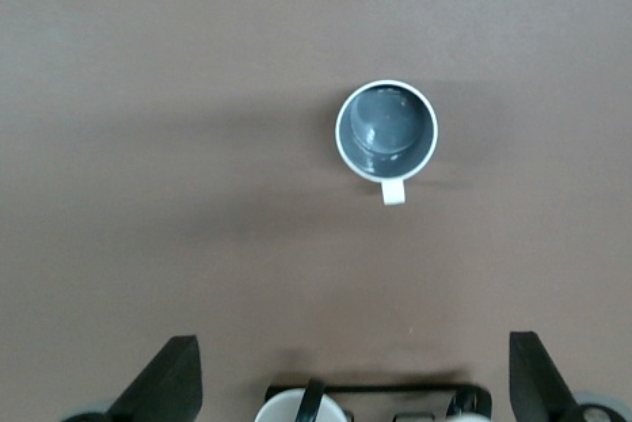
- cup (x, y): (387, 126)
